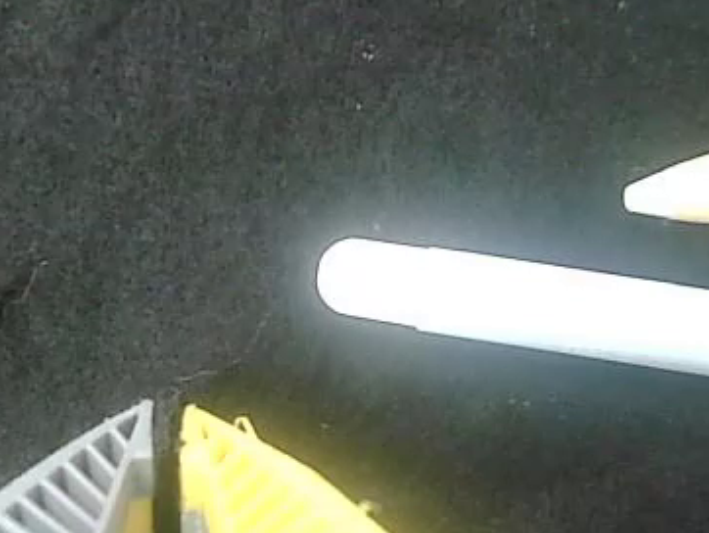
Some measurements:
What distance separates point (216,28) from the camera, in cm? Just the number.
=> 14.5
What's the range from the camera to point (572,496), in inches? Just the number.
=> 5.7
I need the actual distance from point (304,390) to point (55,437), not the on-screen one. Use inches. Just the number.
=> 1.6
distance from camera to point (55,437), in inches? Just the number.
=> 5.5
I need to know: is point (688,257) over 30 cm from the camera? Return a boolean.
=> False
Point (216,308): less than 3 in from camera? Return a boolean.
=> False
